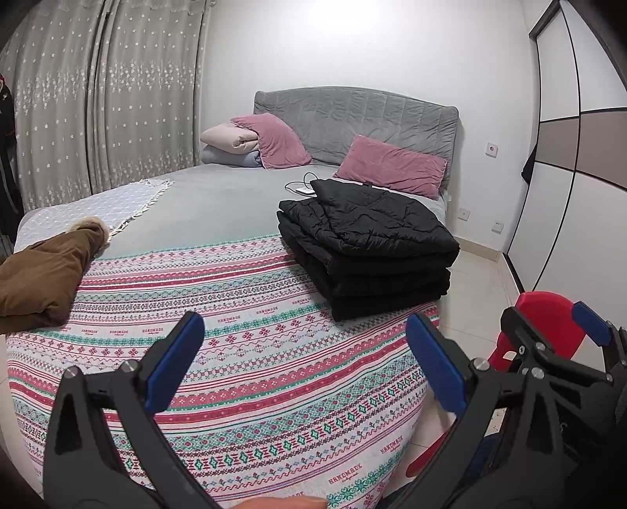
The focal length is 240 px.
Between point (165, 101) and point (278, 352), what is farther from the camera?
point (165, 101)

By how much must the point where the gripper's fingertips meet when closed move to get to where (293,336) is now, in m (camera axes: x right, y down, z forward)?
(-0.016, 0.097, 0.218)

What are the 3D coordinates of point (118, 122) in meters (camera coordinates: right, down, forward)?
(-1.737, -1.192, 1.535)

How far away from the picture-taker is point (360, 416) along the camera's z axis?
22.9 centimetres

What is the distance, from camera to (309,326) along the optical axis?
1.215 feet

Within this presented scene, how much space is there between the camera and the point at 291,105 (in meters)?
1.75

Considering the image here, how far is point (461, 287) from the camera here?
1187mm

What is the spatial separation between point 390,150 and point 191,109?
222.8 centimetres

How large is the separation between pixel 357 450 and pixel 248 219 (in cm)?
72.2

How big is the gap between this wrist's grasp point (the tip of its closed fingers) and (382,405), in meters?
0.21

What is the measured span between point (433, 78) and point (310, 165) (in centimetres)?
119.0

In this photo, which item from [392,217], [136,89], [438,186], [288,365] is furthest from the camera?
[136,89]

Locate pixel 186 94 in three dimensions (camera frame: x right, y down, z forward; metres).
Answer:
(-1.307, -1.732, 2.063)

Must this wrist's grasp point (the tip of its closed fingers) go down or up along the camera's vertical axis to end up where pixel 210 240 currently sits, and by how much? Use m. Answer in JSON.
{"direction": "up", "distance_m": 0.058}

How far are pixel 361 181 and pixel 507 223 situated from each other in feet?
4.03

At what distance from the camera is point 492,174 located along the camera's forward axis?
129.7 cm

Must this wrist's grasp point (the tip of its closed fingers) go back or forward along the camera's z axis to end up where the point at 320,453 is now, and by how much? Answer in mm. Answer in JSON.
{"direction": "forward", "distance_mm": 57}

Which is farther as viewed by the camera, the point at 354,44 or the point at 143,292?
the point at 354,44

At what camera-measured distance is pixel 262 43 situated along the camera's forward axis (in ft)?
5.60

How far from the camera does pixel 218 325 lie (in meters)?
0.36

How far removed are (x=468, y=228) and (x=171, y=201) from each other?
193.0 cm

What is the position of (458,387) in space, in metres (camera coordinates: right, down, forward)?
(0.054, 0.048, 0.061)

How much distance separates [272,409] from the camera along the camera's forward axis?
237 millimetres

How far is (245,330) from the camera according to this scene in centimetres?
35.3

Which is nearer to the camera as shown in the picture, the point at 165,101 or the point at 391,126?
the point at 391,126

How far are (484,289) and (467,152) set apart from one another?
0.96 m

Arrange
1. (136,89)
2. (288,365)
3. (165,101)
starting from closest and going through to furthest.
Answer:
1. (288,365)
2. (136,89)
3. (165,101)
